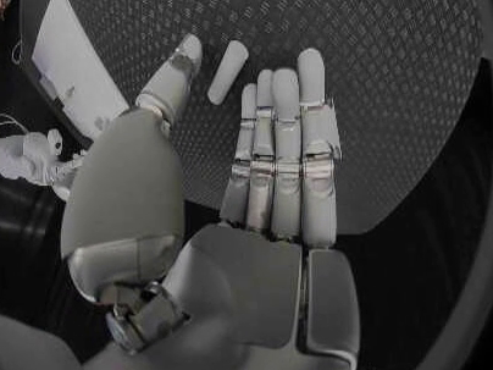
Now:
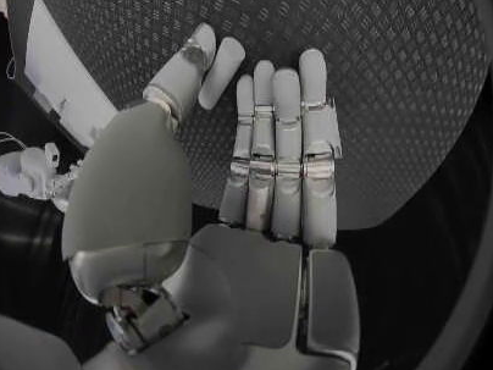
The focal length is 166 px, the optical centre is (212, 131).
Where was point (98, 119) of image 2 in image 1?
[105, 108]
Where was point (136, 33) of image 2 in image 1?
[149, 18]
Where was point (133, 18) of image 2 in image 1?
[149, 4]
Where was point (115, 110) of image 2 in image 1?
[121, 97]
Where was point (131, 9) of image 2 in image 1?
out of view
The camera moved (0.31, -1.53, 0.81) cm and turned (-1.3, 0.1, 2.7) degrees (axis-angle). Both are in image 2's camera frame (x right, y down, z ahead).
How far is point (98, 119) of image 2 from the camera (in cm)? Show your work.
In image 1: (105, 108)
Lens distortion: too large to triangulate
Depth ≈ 26.5 cm
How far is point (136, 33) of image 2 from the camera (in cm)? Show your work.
In image 1: (149, 18)
Lens distortion: too large to triangulate
Depth ≈ 12.2 cm
